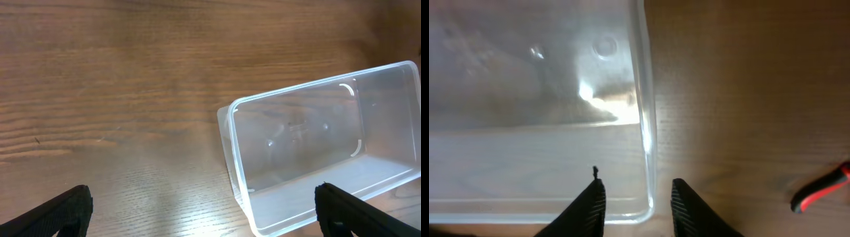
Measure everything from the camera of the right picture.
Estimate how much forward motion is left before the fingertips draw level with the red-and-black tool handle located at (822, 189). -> 116 mm
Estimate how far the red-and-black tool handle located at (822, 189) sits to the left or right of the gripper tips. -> Right 211 mm
